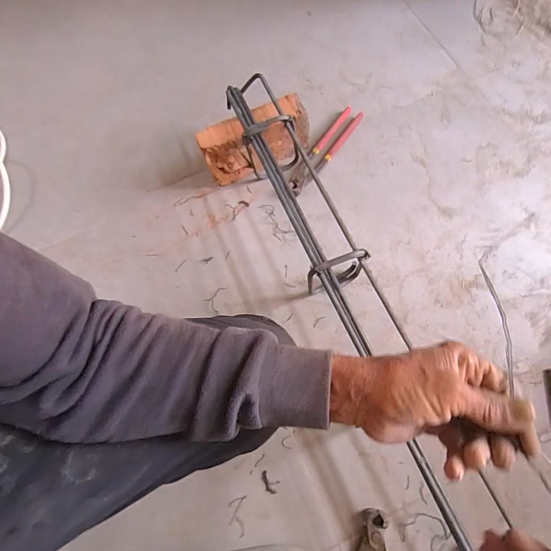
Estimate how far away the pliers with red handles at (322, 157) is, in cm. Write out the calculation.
Edge pixels: (359, 112), (293, 192)
Physical span ≈ 19.9 cm
Apparent span = √((359 − 293)² + (192 − 112)²) = 104 px
Focal length ≈ 350 px
Depth = focal length × physical span / apparent span = 350 × 19.9 / 104 = 67.0 cm
